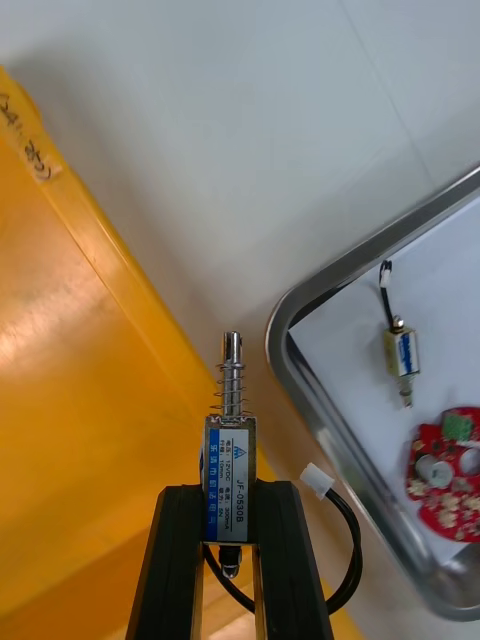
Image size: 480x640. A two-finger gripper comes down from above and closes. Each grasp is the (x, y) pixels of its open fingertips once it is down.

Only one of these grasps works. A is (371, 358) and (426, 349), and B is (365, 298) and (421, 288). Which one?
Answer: A

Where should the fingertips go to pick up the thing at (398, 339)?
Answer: [[372, 369], [427, 360]]

